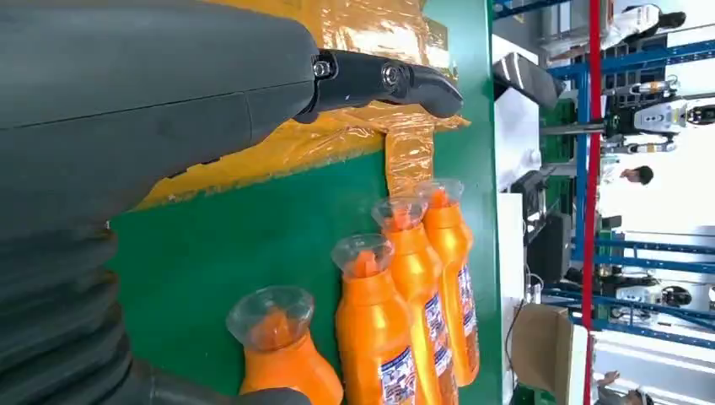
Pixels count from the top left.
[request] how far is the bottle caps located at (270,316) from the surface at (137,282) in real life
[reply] It's about 3.5 inches.
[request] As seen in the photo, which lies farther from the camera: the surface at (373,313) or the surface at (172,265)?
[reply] Looks like the surface at (373,313).
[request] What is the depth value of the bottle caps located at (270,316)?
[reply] Maybe 10.2 inches.
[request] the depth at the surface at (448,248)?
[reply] Around 17.0 inches.
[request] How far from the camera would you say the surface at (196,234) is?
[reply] Looks like 9.7 inches.
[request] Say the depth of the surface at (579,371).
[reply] Somewhere near 28.7 inches.
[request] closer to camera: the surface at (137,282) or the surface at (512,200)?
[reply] The surface at (137,282) sits closer.
